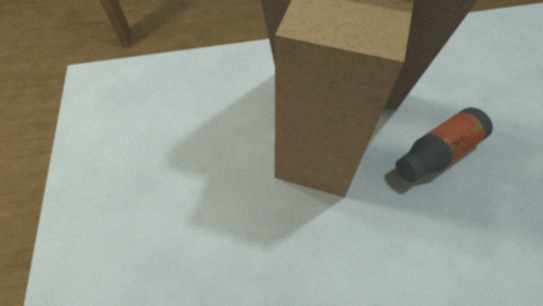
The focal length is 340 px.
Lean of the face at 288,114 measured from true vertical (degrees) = 0
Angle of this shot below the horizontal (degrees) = 58
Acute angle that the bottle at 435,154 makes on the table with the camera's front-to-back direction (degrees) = 57
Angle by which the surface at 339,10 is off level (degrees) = 0
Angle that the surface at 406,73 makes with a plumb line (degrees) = 20
